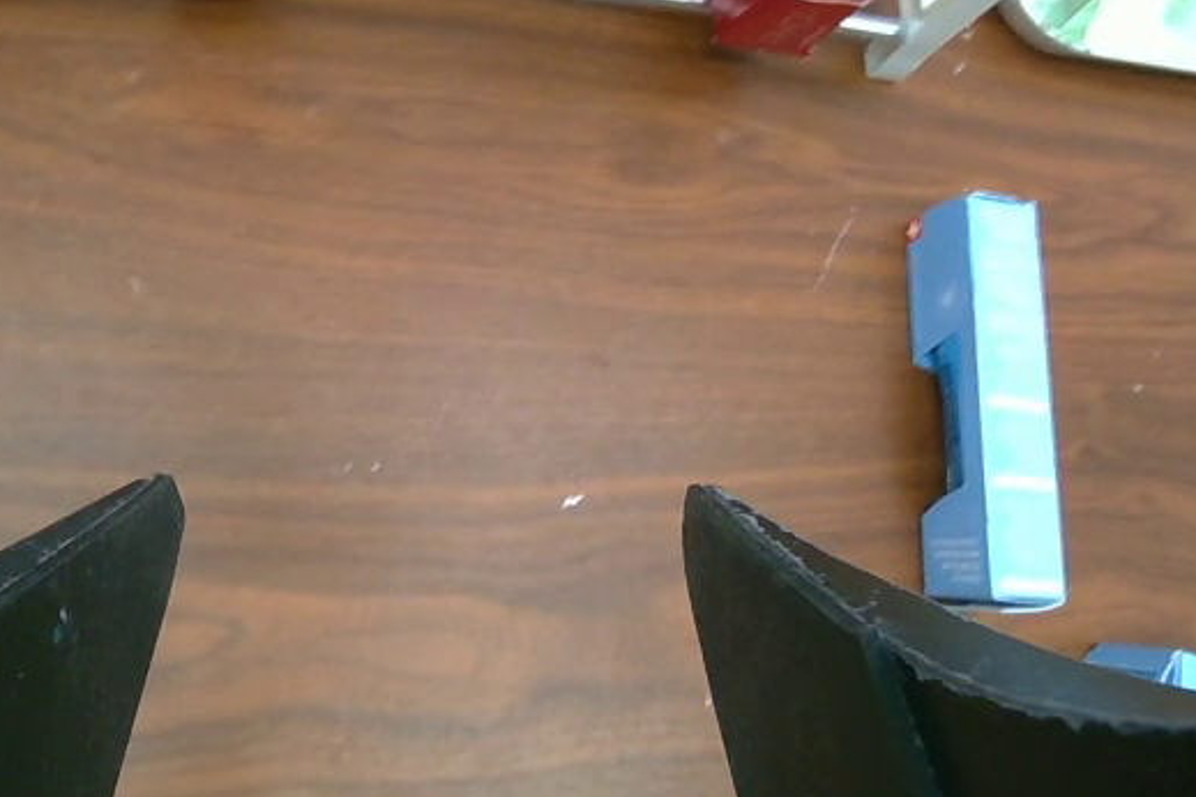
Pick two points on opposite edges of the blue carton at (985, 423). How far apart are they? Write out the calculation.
True size ≈ 16.0 cm
Edges: (971, 194), (997, 608)
Size in pixels = √((997 − 971)² + (608 − 194)²) = 415 px
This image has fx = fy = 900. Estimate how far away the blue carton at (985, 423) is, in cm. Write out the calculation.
Depth = focal length × true size ÷ size in pixels = 900 × 16.0 ÷ 415 = 34.7 cm
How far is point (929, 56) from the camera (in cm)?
38.3
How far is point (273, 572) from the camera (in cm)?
30.2
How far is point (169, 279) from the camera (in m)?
0.314
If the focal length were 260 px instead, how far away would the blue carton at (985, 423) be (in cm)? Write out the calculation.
Depth = focal length × true size ÷ size in pixels = 260 × 16.0 ÷ 415 = 10.0 cm
